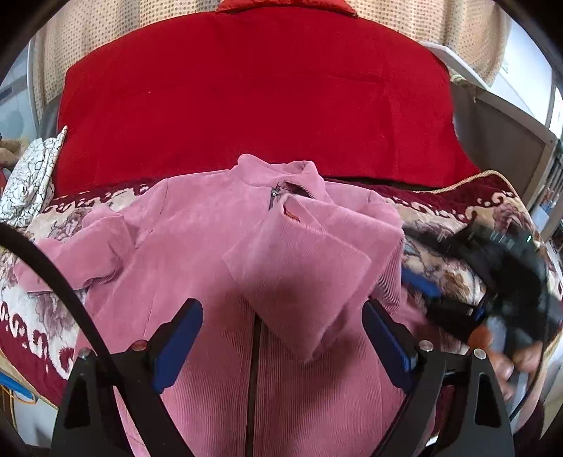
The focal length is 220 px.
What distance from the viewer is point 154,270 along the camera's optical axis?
22.7 centimetres

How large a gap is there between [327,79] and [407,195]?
1.094 ft

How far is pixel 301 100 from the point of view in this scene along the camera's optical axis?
16.17 inches

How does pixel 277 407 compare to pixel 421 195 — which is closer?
pixel 277 407

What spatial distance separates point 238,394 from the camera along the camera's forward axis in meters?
0.144

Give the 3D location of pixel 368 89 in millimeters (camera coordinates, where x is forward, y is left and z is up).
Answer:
(402, -219, 378)

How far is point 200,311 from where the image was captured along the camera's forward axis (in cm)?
11.3

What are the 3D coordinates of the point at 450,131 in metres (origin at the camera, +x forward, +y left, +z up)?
(0.454, -0.540, 0.350)

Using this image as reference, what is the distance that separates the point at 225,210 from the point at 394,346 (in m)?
0.270

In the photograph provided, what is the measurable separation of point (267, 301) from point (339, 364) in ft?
0.292

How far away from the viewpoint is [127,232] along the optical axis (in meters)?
0.227

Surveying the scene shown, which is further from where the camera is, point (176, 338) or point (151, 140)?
point (151, 140)

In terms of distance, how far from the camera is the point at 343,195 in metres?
0.346

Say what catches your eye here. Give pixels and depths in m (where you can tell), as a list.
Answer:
- white crackle-print cloth (32, 175)
- pink corduroy jacket (218, 245): 0.253 m
- floral blanket (443, 224): 0.359 m
- large red cushion (253, 94): 0.404 m

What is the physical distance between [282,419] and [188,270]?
183mm

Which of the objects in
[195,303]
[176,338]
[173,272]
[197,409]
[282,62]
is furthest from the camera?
[282,62]

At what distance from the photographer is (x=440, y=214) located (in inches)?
15.65

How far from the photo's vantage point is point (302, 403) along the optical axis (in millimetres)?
143
